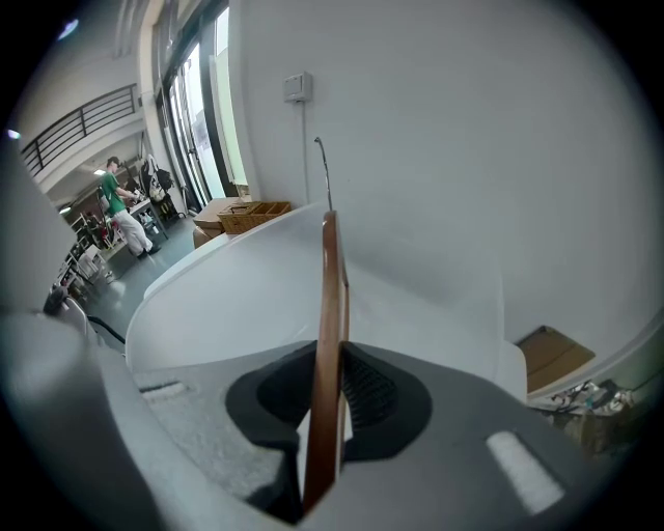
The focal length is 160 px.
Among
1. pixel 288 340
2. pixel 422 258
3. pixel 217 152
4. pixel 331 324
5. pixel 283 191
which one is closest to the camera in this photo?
pixel 331 324

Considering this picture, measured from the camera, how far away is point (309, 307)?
0.388 m

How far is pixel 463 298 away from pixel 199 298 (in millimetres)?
842

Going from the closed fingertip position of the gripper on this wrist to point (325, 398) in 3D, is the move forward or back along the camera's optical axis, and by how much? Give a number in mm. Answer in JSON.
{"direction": "back", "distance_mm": 33}

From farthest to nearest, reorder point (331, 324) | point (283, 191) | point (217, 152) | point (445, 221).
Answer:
point (217, 152)
point (283, 191)
point (445, 221)
point (331, 324)

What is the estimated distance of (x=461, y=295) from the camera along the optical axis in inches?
16.95

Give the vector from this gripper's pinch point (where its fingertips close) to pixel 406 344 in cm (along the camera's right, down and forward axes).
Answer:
(17.5, 13.0, 20.8)

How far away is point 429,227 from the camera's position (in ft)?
1.319

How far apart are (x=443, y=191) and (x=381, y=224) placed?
20.8 cm

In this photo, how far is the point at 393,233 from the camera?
0.478m

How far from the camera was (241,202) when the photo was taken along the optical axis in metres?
0.655

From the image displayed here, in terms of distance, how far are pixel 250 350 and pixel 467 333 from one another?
541 millimetres

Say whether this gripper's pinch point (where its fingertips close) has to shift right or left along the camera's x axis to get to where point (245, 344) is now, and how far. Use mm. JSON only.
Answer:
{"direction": "left", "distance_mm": 193}

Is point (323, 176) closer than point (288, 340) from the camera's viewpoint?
No

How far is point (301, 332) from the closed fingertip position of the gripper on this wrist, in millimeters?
263

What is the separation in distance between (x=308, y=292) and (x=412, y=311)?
0.281 metres

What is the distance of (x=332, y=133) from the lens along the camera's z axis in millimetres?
382

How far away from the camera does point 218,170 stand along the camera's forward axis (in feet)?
4.105

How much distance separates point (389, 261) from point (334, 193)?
309mm

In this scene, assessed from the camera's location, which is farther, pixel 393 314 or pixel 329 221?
pixel 393 314

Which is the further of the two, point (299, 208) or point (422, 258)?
point (299, 208)

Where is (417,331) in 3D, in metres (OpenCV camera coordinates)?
(0.206, 0.162, 0.336)

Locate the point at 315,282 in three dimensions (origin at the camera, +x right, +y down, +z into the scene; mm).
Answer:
(-48, 52, 449)

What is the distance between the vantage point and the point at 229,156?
1.183 metres

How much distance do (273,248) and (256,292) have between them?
7.91 inches

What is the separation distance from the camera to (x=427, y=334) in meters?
0.329

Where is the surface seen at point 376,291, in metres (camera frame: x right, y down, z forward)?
(0.121, 0.076, 0.421)
